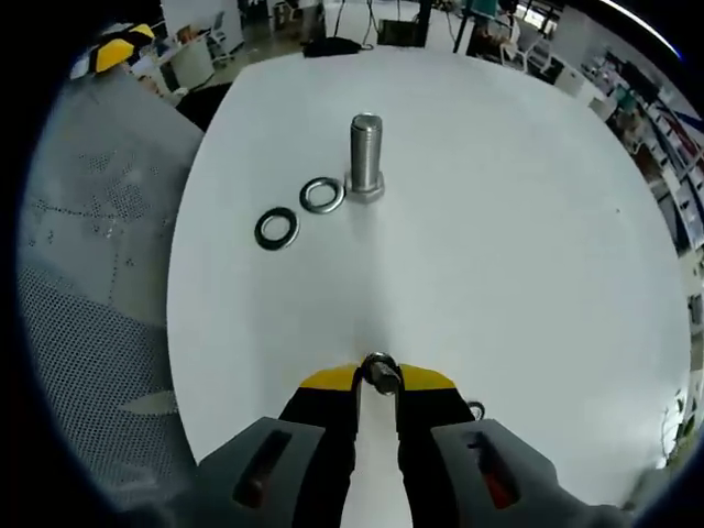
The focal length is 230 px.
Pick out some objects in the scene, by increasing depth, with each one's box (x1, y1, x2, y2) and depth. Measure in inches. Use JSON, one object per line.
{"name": "silver metal bolt", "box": [345, 113, 384, 204], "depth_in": 6.2}
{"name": "metal washer", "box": [254, 207, 300, 251], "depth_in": 6.6}
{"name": "metal washer", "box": [299, 177, 345, 215], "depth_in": 7.0}

